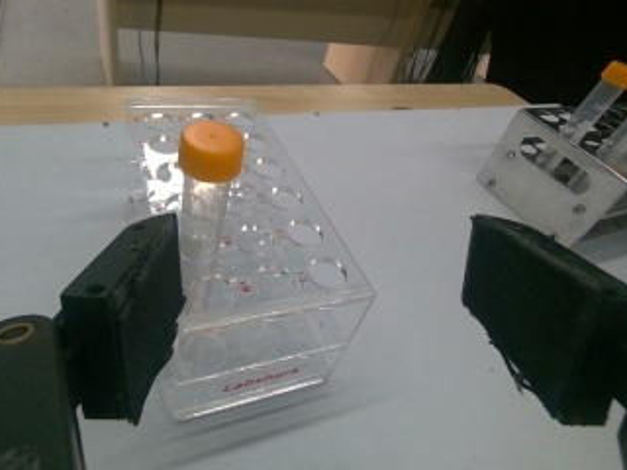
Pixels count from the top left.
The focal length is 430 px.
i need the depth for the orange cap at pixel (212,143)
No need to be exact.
5in, roughly.

